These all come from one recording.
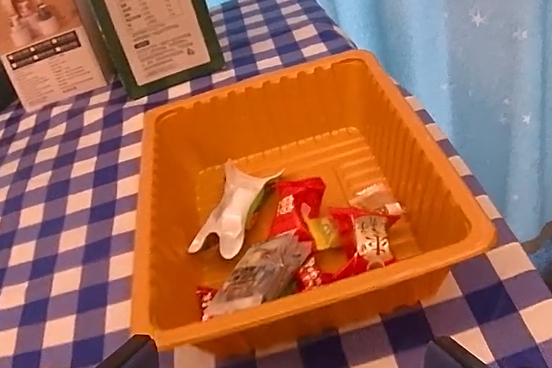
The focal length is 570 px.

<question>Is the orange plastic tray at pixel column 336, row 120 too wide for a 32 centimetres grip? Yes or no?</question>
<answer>no</answer>
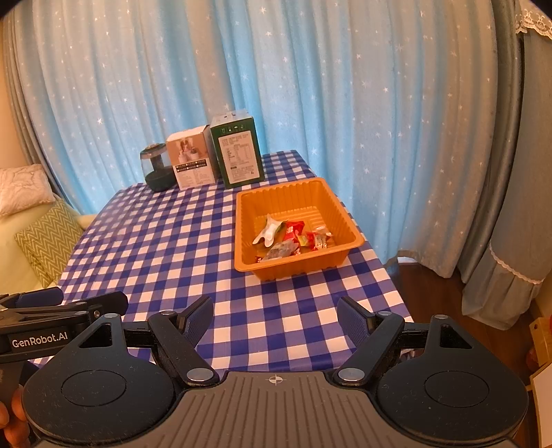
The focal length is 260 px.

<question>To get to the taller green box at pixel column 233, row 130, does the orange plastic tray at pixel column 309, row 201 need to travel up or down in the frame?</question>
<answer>up</answer>
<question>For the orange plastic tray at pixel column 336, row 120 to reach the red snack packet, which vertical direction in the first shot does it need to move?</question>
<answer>down</answer>
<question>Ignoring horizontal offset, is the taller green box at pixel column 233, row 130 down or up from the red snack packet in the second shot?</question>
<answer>up</answer>
